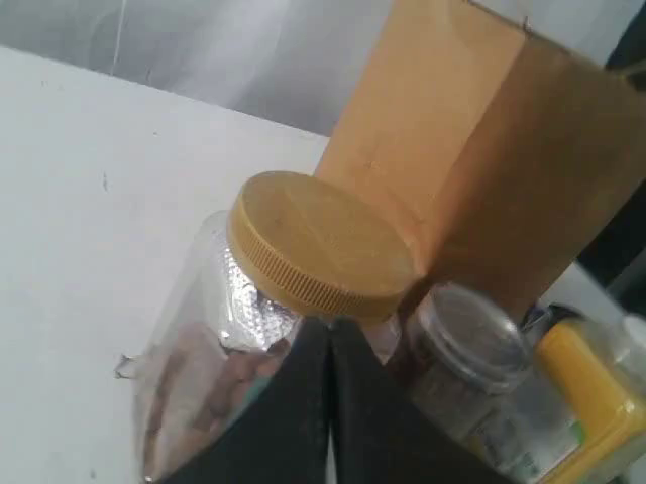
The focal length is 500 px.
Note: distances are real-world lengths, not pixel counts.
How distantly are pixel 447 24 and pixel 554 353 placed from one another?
0.227 meters

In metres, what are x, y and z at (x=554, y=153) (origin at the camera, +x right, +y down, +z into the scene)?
(0.151, -0.043, 0.325)

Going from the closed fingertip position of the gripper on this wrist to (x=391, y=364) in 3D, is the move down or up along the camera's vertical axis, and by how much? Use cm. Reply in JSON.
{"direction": "down", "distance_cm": 5.8}

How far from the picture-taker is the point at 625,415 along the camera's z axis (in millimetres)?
296

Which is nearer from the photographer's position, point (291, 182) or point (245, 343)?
point (245, 343)

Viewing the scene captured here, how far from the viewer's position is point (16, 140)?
44.4 centimetres

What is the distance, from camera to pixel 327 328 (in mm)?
107

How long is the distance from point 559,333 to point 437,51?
0.205 metres

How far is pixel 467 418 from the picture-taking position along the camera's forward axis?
0.284 m

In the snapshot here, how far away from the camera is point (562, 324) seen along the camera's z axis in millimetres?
344

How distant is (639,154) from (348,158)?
0.210 meters

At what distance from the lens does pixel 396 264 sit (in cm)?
22.9

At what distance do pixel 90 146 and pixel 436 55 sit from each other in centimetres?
35.0

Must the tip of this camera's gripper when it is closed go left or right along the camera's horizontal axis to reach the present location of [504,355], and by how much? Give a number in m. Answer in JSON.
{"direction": "right", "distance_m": 0.107}

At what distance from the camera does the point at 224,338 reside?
0.687 ft

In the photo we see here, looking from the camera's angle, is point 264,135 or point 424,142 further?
point 264,135

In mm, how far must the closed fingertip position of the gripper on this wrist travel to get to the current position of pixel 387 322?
112

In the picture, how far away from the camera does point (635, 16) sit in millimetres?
902

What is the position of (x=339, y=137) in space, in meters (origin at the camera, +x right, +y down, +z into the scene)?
(0.015, -0.068, 0.411)

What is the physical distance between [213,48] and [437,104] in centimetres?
51.8

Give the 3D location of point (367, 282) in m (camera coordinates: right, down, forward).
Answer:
(0.019, 0.026, 0.206)

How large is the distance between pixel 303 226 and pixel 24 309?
0.655 ft

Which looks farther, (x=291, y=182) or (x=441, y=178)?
(x=441, y=178)

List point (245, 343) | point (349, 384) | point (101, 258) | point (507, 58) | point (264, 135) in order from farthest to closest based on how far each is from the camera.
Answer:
point (264, 135) → point (101, 258) → point (507, 58) → point (245, 343) → point (349, 384)

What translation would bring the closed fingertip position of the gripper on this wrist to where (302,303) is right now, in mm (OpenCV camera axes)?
(-9, 1, 75)

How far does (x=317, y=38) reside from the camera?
0.771m

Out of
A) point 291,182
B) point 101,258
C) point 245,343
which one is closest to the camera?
point 245,343
